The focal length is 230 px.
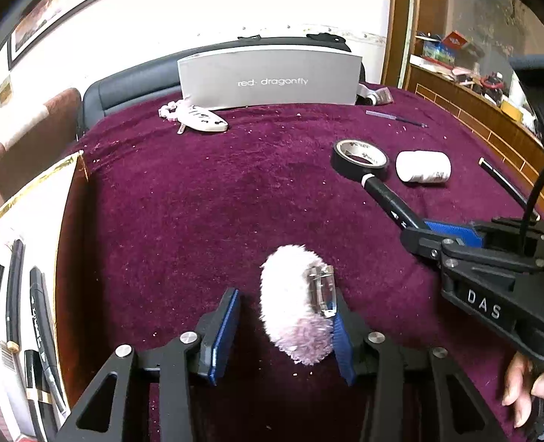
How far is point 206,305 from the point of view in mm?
122

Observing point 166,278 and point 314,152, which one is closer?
point 166,278

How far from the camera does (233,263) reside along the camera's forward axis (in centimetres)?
14.1

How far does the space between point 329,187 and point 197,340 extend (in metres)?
0.161

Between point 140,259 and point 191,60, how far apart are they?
28.5 centimetres

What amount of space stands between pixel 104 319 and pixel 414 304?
0.205 metres

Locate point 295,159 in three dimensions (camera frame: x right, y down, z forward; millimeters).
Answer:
(23, -62, 221)

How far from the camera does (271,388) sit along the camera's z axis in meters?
0.089

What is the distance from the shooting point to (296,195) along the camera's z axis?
0.184 metres

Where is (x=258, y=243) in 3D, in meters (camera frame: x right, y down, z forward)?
(-0.009, 0.015, 0.152)

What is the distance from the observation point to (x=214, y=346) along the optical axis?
70 millimetres

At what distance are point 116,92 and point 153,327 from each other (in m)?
1.471

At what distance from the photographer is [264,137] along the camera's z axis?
256 mm

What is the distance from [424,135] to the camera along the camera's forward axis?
28.4 centimetres

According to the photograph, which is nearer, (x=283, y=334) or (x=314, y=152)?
(x=283, y=334)

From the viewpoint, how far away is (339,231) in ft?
0.515

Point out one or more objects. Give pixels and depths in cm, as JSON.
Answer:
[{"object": "pink fluffy clip", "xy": [298, 306], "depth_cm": 8.8}]
